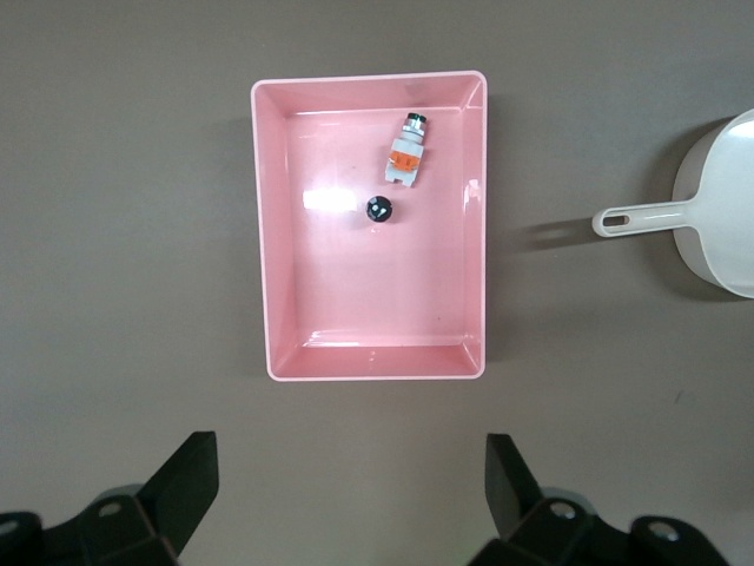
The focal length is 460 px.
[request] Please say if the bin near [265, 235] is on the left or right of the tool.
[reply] left
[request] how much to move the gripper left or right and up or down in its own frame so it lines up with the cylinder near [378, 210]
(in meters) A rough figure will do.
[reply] 0.01 right; 0.12 up
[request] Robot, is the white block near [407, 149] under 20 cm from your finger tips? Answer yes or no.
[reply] no
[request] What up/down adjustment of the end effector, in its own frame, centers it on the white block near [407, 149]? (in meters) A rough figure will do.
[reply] 0.19 up
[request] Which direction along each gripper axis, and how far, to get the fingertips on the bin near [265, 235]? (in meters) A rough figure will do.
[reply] 0.12 left; 0.09 up; 0.35 forward
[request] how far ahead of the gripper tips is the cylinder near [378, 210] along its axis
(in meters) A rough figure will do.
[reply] 0.40
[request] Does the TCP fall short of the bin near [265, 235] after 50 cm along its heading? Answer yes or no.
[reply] no
